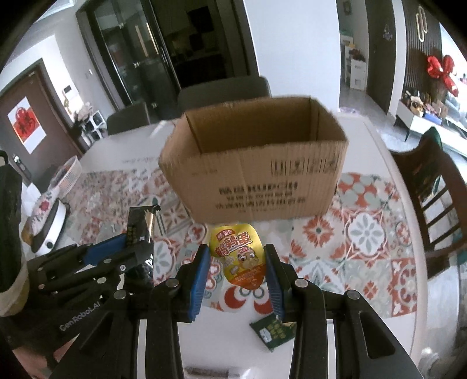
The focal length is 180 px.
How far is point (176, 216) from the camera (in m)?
0.35
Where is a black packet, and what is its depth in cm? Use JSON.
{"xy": [140, 222], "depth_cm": 14.5}
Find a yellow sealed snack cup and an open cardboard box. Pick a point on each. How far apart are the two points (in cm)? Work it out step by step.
Yellow sealed snack cup: at (238, 248), depth ≈ 10.7 cm
Open cardboard box: at (257, 181), depth ≈ 22.0 cm
Gap across the image ≈ 5.8 cm
Depth gap = 22.0 - 10.7 = 11.3 cm
Straight-line distance = sqrt(gap across the image^2 + depth gap^2) = sqrt(5.8^2 + 11.3^2) = 12.7 cm
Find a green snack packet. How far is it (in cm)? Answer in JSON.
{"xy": [271, 332], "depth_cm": 18.3}
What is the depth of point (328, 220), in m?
0.28
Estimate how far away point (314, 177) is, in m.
0.21
